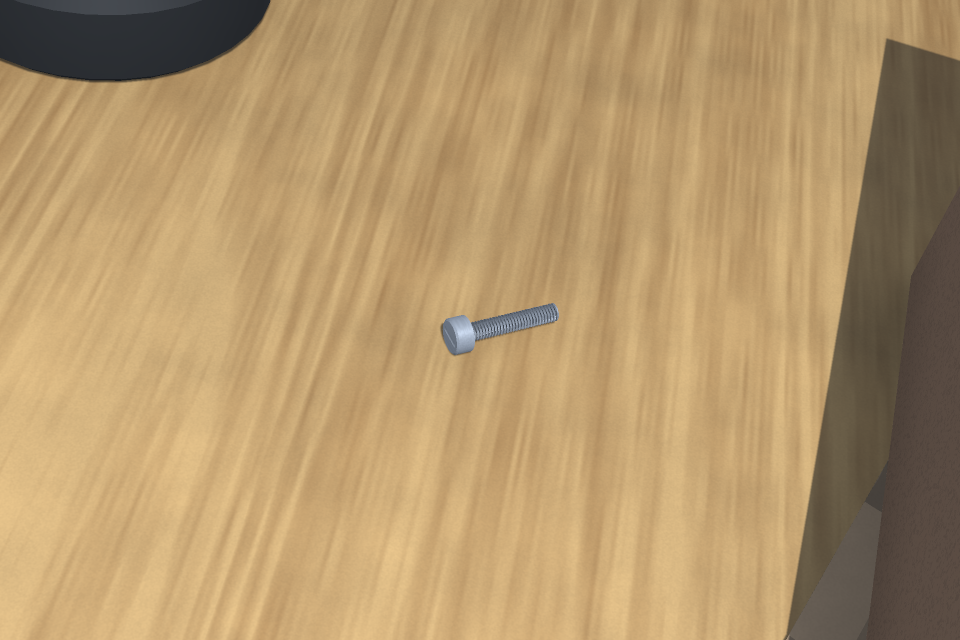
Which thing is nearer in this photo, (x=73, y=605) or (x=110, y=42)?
(x=73, y=605)

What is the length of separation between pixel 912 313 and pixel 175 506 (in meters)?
0.244

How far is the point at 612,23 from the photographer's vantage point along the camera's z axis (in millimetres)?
581

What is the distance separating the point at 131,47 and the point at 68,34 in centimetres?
2.1

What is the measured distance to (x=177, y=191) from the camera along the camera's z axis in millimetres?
482

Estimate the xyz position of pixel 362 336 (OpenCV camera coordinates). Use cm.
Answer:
(-3.6, 0.5, 45.3)

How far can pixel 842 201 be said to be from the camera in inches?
20.91

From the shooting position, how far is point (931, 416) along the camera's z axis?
414 millimetres

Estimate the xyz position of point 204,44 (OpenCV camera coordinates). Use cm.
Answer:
(-9.6, -9.6, 51.5)

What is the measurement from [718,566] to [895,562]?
0.158 ft

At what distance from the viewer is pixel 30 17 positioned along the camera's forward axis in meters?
0.488

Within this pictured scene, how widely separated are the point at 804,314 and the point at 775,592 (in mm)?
111

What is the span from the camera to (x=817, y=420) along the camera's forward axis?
0.459m

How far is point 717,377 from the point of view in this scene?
0.465m

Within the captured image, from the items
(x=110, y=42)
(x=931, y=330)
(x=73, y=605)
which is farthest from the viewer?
(x=110, y=42)

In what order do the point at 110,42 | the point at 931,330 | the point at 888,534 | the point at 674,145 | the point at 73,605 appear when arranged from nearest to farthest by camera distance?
the point at 73,605
the point at 888,534
the point at 931,330
the point at 110,42
the point at 674,145

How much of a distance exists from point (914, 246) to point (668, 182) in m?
0.089

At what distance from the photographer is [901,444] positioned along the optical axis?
43.9 centimetres

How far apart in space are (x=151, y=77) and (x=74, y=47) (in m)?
0.030

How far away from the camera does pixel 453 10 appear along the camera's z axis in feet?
1.871

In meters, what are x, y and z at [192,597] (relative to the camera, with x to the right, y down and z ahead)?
(-0.075, 0.072, 0.384)

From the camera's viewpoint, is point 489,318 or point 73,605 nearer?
point 73,605

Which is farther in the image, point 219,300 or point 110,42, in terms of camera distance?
point 110,42
